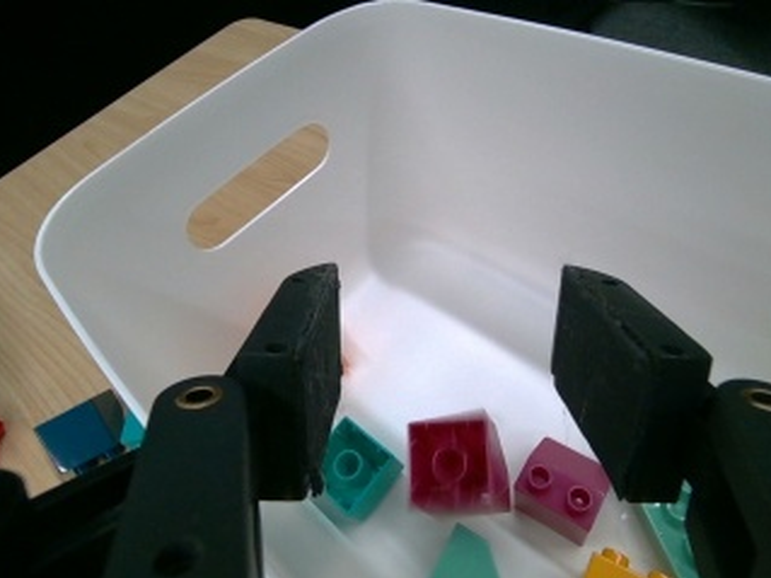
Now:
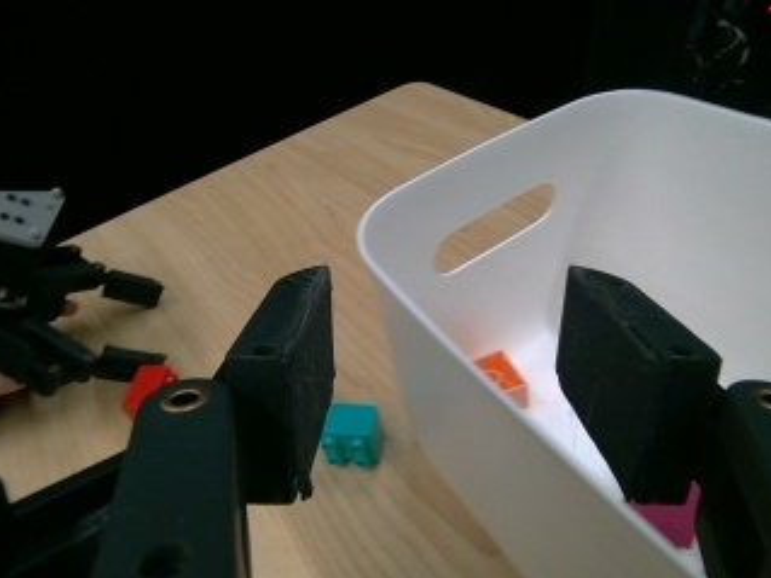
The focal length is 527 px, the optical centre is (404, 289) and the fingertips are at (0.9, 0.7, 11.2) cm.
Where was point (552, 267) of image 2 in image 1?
[358, 211]
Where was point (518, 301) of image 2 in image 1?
[327, 254]
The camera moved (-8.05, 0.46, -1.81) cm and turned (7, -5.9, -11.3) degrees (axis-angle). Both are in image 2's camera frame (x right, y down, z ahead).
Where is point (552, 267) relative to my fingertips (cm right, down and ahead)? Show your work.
Match in image 1: (358, 211)
Lens distortion: small
Corrected for the turn = (358, 211) rotated by (-7, 5.9, 11.3) degrees = (422, 274)
Shift in x = 422 - 552 = -130 px
Pixels from centre = 422 - 404 = 18 px
Depth = (focal length · move right - pixels from centre · move ahead) / shift = (527 · (-8.05) - 18 · (-1.81)) / (-130) = (-4242.35 - (-32.58)) / (-130) = -4209.77 / (-130) = 32.4 cm
Right of the camera = (x - centre x) · depth / focal length = (552 - 404) · 32.4 / 527 = 9.1 cm
Down from the camera = (y - centre y) · depth / focal length = (267 - 289) · 32.4 / 527 = -1.4 cm
Offset = (right, down, depth) - fingertips = (9.1, -1.4, 32.4) - (0.9, 0.7, 11.2) = (8.2, -2.1, 21.2) cm
Between the fingers? no
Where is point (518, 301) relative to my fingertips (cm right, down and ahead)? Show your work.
Match in image 1: (327, 254)
Lens distortion: small
Corrected for the turn = (327, 254) rotated by (-7, 5.9, 11.3) degrees = (384, 309)
Shift in x = 384 - 518 = -134 px
Pixels from centre = 384 - 404 = -20 px
Depth = (focal length · move right - pixels from centre · move ahead) / shift = (527 · (-8.05) - (-20) · (-1.81)) / (-134) = (-4242.35 - 36.2) / (-134) = -4278.55 / (-134) = 31.9 cm
Right of the camera = (x - centre x) · depth / focal length = (518 - 404) · 31.9 / 527 = 6.9 cm
Down from the camera = (y - centre y) · depth / focal length = (301 - 289) · 31.9 / 527 = 0.7 cm
Offset = (right, down, depth) - fingertips = (6.9, 0.7, 31.9) - (0.9, 0.7, 11.2) = (6.0, 0.0, 20.7) cm
Between the fingers? no
